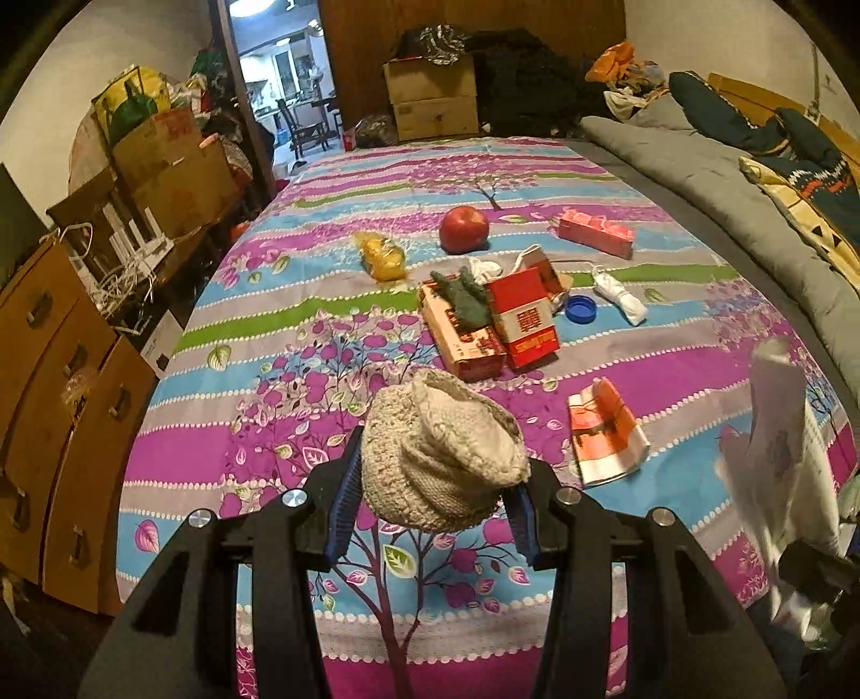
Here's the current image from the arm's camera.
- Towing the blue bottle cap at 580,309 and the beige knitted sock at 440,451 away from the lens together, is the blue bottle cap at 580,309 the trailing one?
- No.
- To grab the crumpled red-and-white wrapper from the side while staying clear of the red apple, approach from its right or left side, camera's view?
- Right.
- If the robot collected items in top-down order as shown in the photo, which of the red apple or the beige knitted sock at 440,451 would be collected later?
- The beige knitted sock.
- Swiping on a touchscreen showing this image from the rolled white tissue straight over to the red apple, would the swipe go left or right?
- Left.
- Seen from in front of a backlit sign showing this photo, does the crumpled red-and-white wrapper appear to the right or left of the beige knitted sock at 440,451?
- Right.
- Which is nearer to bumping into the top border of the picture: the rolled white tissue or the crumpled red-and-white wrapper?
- The rolled white tissue.
